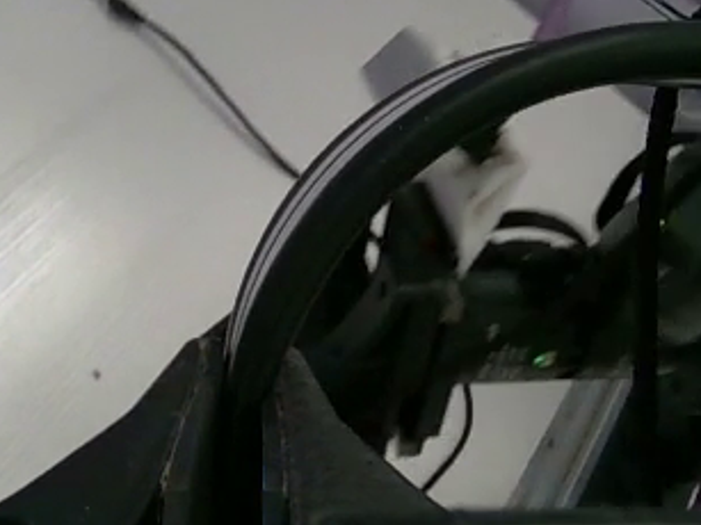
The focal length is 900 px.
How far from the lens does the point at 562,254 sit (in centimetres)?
35.8

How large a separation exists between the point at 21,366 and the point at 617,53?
0.442 meters

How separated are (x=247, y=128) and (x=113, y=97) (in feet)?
0.315

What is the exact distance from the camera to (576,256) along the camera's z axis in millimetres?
356

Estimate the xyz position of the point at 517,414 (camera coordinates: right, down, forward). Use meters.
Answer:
(0.114, 0.105, 0.630)

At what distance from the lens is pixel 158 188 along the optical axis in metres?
0.579

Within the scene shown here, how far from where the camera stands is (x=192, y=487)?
92 millimetres

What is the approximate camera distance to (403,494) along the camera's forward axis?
0.084 meters

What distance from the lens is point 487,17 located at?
0.782 metres

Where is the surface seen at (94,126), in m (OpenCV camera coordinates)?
(-0.169, -0.089, 0.576)

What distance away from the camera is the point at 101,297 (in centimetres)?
53.3

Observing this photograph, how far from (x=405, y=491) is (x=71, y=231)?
49.2 cm

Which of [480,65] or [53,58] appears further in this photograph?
[53,58]

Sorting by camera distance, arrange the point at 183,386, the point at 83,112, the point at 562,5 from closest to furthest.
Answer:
1. the point at 183,386
2. the point at 83,112
3. the point at 562,5

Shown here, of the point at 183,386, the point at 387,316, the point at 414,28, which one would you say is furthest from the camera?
the point at 414,28

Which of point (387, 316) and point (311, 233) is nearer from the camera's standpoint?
point (311, 233)

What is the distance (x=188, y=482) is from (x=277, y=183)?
1.760ft

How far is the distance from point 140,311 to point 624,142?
0.460 meters

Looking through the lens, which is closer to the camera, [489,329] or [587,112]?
[489,329]

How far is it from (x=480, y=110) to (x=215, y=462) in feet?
0.194

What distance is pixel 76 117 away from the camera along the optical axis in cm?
57.4

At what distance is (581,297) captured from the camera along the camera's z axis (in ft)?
1.129

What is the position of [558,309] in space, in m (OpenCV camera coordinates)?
(0.078, 0.018, 0.347)
